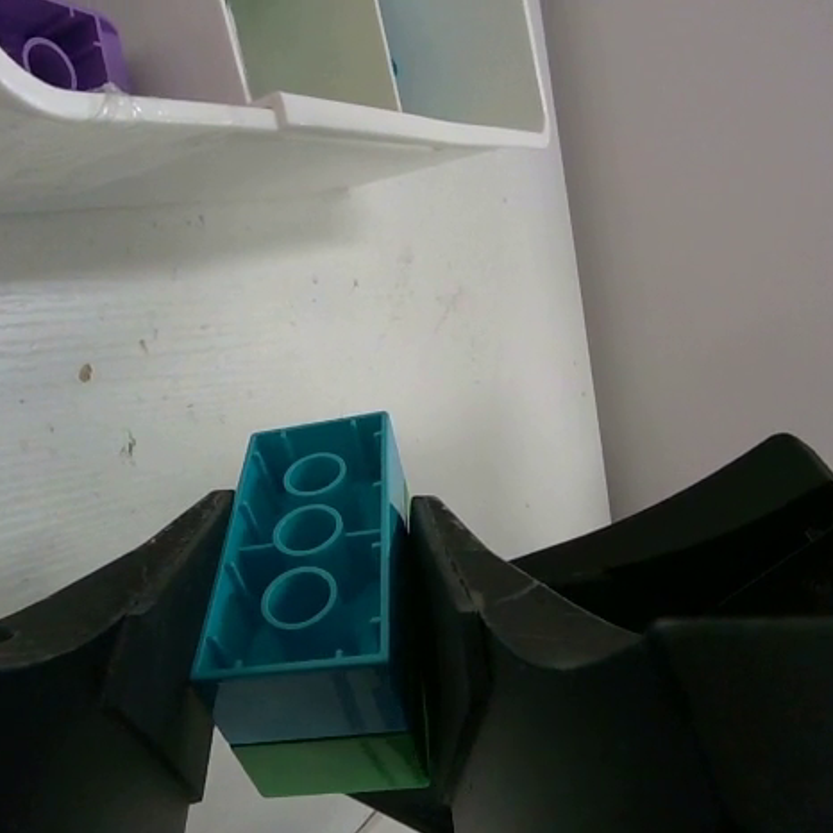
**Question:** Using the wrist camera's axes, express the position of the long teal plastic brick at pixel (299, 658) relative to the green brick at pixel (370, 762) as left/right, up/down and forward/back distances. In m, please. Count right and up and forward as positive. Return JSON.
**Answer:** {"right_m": -0.011, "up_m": 0.019, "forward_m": -0.006}

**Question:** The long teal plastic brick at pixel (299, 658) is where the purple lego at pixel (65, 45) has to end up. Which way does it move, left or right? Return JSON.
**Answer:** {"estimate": "right"}

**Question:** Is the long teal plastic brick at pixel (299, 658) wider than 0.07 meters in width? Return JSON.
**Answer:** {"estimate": false}

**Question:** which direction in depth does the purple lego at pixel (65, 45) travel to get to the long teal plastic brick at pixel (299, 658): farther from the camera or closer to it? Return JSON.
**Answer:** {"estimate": "closer"}

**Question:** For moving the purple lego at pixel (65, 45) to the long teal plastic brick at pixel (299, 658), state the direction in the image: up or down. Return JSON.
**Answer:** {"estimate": "down"}

